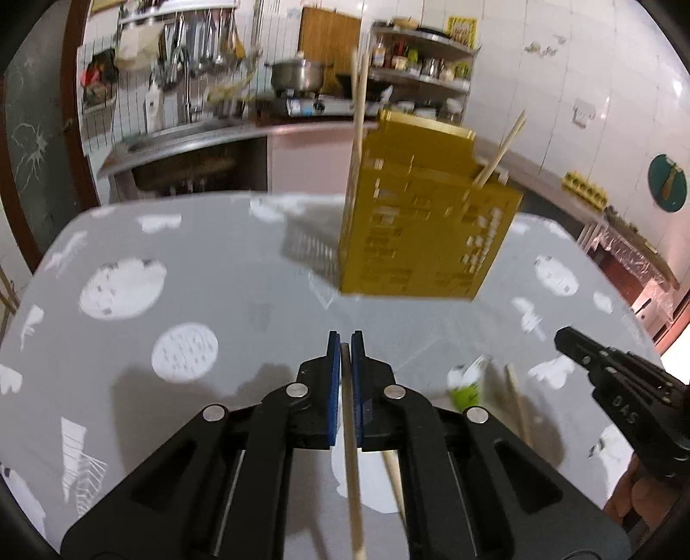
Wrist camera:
Input: I'd like the distance from the camera to the spot at pixel (298, 331). (Unit: cm) A rough figure will do.
Output: About 22 centimeters from the camera.
Input: Depth estimate for the spot at pixel (523, 202), please. (Unit: cm) A rough figure will do.
Output: 107 centimeters.
Input: Say which is more distant from the camera: the spot at pixel (339, 144) or the spot at pixel (502, 328).
Output: The spot at pixel (339, 144) is the more distant one.
Input: For this image, is the camera closer to the spot at pixel (456, 60) or not, when compared with the spot at pixel (143, 388)? (Y/N)
Output: N.
Input: What's the distance to the spot at pixel (509, 266) from the camera position? (Unit: cm) A rough figure will do.
Output: Looks like 33 centimeters.
